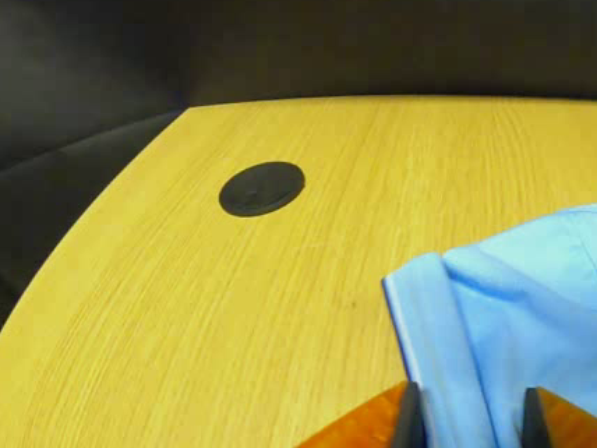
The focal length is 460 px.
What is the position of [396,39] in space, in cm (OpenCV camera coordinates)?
(6.0, -14.8, 28.7)

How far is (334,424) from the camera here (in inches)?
4.69

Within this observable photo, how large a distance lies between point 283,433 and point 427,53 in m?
0.282

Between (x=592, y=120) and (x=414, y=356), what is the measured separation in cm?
23.2

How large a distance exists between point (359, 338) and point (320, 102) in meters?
0.234

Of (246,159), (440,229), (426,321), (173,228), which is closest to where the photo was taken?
(426,321)

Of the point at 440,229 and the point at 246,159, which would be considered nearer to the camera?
the point at 440,229

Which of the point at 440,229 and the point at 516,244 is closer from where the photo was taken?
the point at 516,244

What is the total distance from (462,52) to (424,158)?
0.108 m

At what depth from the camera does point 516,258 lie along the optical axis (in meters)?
0.168

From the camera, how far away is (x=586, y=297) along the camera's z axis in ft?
0.474

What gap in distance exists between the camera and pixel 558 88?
0.274 metres

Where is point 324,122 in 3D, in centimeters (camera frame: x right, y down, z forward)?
(1.5, -8.0, 30.7)

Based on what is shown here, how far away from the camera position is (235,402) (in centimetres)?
15.2

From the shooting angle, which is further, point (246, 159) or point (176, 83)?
point (176, 83)

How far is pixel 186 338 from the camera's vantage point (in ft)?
0.597

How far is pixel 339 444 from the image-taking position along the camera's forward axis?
0.353 ft

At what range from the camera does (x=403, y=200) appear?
220mm

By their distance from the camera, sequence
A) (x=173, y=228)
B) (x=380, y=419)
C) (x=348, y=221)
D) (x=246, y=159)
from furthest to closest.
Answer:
(x=246, y=159) → (x=173, y=228) → (x=348, y=221) → (x=380, y=419)

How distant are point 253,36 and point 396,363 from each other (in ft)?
0.926

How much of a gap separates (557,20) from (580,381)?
0.262 meters

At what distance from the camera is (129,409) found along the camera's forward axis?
0.159 meters

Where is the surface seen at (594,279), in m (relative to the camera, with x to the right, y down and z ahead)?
(0.117, 0.027, 0.149)
